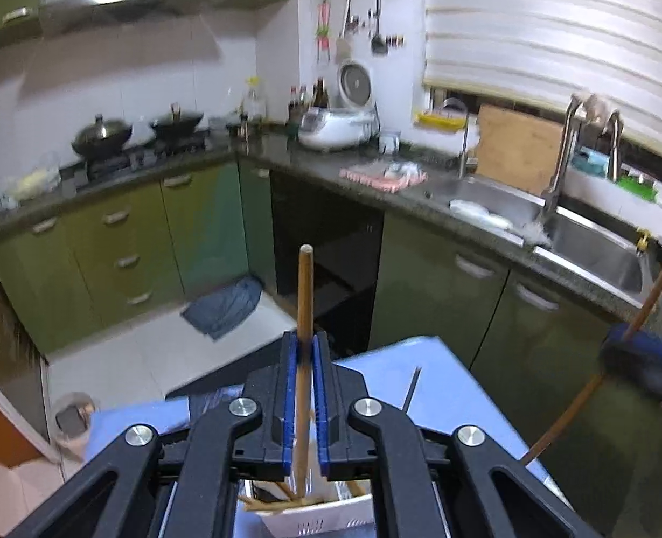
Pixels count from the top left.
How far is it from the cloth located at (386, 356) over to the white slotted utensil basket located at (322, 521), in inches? 12.9
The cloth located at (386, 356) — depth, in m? 0.542
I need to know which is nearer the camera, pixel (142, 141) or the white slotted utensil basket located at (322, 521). white slotted utensil basket located at (322, 521)
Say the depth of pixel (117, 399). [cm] 113.9
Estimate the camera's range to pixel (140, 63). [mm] 1352
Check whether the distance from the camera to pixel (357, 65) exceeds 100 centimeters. yes
